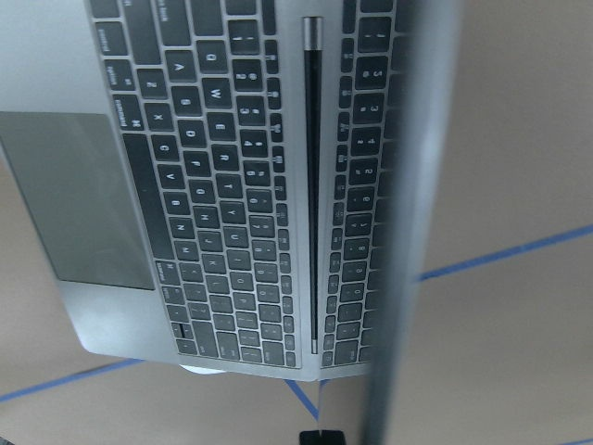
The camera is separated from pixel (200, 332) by 0.344m.
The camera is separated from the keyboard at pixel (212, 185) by 0.259m.
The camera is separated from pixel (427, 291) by 0.395m.
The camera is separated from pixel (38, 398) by 0.522m.
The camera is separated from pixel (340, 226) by 0.264m.
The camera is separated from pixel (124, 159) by 0.263m.
